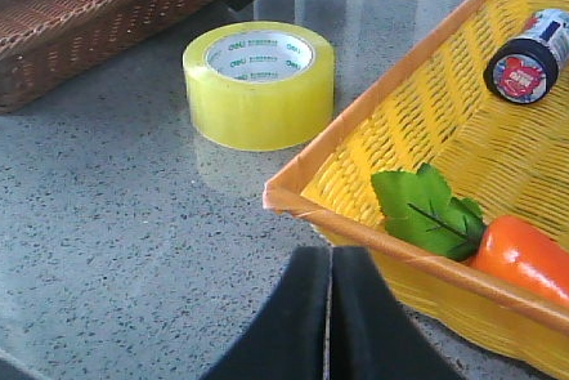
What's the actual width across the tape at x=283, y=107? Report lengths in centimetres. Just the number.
10.6
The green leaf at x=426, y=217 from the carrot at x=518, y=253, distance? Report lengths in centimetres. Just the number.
4.8
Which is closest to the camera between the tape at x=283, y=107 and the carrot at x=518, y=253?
carrot
